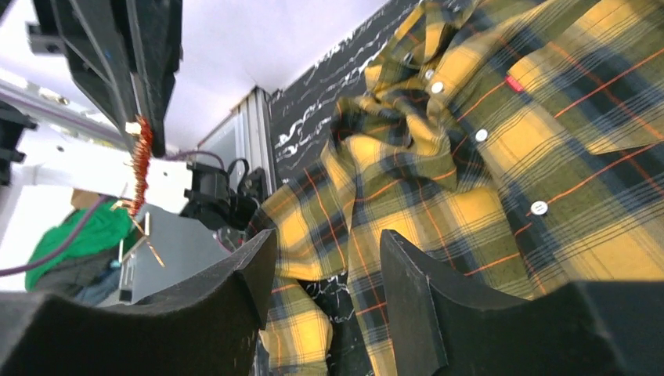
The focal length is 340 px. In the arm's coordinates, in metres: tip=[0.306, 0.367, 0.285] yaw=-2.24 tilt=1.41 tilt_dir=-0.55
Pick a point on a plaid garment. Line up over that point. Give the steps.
Plaid garment: at (506, 121)
Where the gripper would land: (468, 302)
Offset right in the picture ≈ 0.074 m
Offset up in the picture ≈ 0.166 m
Picture right, in the arm's axes = (cos(yaw), sin(yaw)) = (cos(-2.24), sin(-2.24)) = (-0.620, -0.784)
Picture up, in the arm's axes = (-sin(yaw), cos(yaw)) = (0.784, -0.620)
Move = offset right × picture right + offset up × picture up = 0.074 × (-0.620, -0.784) + 0.166 × (0.784, -0.620) = (0.084, -0.161) m
New position = tip + move = (0.306, 0.367) + (0.084, -0.161) = (0.390, 0.206) m
Length of the move = √(0.084² + (-0.161)²) = 0.182 m
Lined up before the move (within 0.02 m)? 0.182 ≥ 0.02, so no
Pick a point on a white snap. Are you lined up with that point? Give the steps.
White snap: at (540, 207)
Where the gripper would land: (468, 302)
Offset right in the picture ≈ 0.079 m
Offset up in the picture ≈ 0.069 m
Picture right, in the arm's axes = (cos(yaw), sin(yaw)) = (cos(-2.24), sin(-2.24)) = (-0.620, -0.784)
Picture up, in the arm's axes = (-sin(yaw), cos(yaw)) = (0.784, -0.620)
Move = offset right × picture right + offset up × picture up = 0.079 × (-0.620, -0.784) + 0.069 × (0.784, -0.620) = (0.005, -0.105) m
New position = tip + move = (0.306, 0.367) + (0.005, -0.105) = (0.311, 0.262) m
Length of the move = √(0.005² + (-0.105)²) = 0.105 m
Lined up (within 0.02 m)? 0.105 ≥ 0.02, so no
